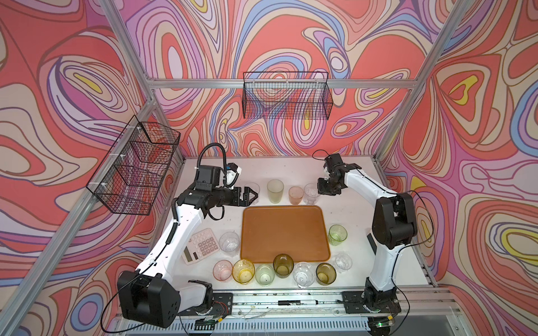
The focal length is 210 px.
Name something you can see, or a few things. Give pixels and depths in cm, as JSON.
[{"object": "small clear glass", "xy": [343, 262], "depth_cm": 83.4}, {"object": "frosted pink tumbler", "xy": [296, 193], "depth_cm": 101.8}, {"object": "frosted pale green tumbler", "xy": [275, 186], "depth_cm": 96.3}, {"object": "yellow glass front", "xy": [243, 271], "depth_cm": 82.6}, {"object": "clear glass left of tray", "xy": [229, 242], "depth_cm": 89.6}, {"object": "orange rectangular tray", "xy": [267, 232], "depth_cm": 92.4}]
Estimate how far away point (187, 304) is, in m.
0.56
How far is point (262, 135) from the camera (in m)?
1.16
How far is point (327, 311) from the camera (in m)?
0.74
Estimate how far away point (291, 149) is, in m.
1.24
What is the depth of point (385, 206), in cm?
52.4
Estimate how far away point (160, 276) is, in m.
0.40
